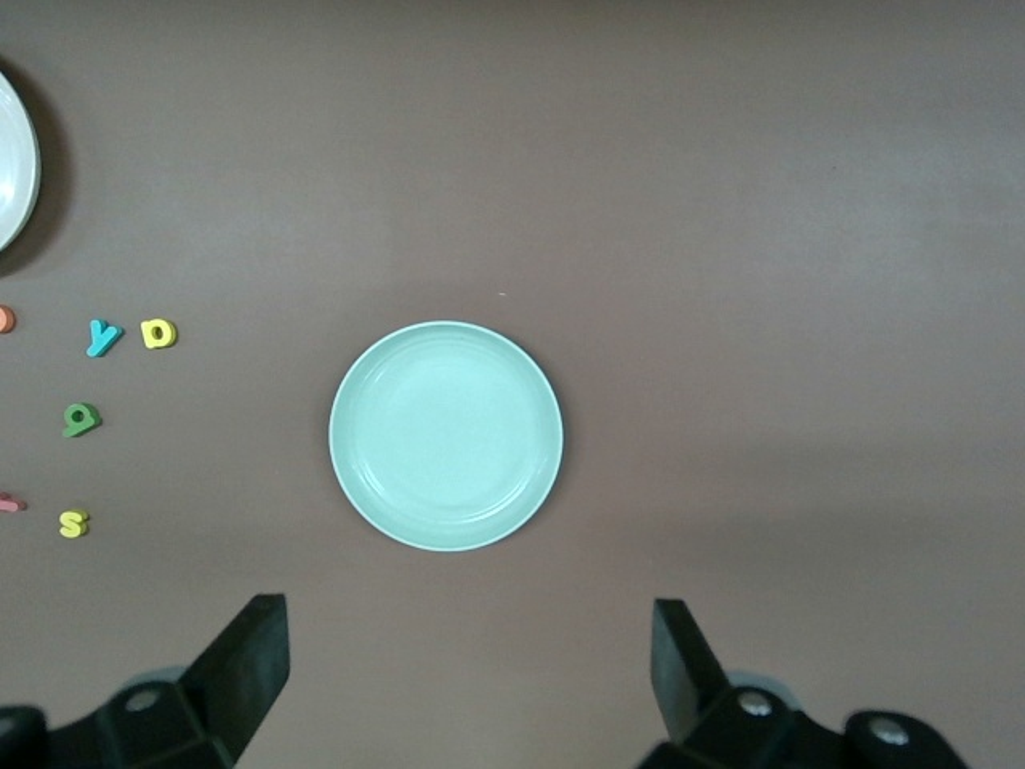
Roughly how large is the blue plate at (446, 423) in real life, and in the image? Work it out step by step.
Actual size ≈ 19.9 cm
Opposite edges: (329, 436), (562, 436)
Apparent size = 562 - 329 = 233 px
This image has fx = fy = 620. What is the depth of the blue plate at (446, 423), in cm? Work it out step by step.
Distance from the camera = focal length · actual size / apparent size = 620 · 19.9 / 233 = 53.0 cm
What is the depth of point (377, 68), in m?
0.52
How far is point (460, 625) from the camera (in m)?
0.57
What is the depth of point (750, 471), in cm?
54.6
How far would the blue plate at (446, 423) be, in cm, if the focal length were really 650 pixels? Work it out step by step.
Distance from the camera = focal length · actual size / apparent size = 650 · 19.9 / 233 = 55.5 cm
